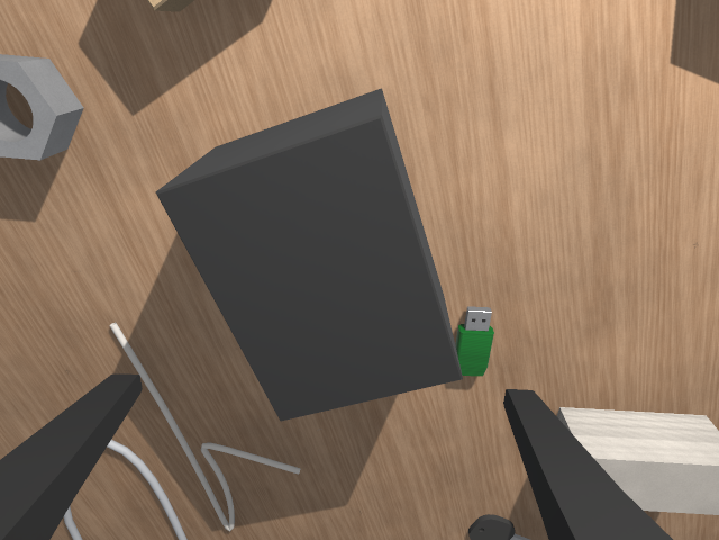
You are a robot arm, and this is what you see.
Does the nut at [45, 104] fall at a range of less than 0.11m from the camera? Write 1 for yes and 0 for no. 0
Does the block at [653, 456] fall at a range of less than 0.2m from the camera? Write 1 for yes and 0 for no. 0
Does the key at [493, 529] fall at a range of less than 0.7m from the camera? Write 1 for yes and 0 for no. 1
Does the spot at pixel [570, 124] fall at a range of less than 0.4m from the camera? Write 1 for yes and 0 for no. 1
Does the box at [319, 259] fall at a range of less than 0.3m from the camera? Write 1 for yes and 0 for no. 1
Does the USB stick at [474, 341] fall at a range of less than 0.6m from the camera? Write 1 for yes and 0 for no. 1
